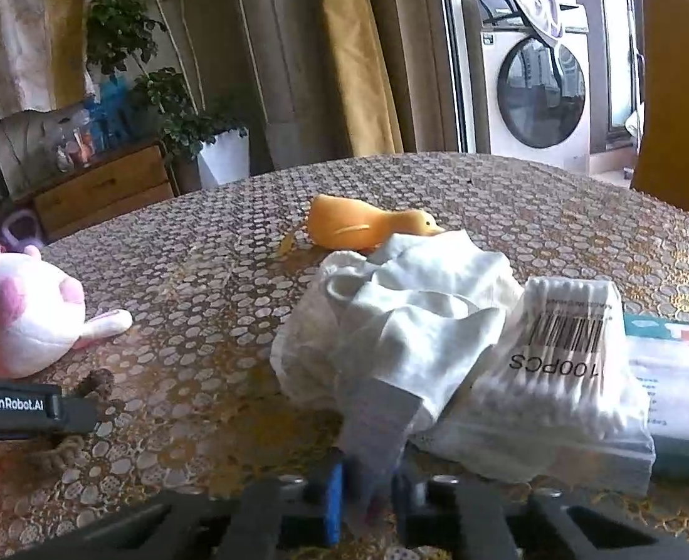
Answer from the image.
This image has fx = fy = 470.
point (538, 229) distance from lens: 1 foot.
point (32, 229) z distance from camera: 5 feet.
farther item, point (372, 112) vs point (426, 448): Point (372, 112).
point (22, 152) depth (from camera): 5 feet.
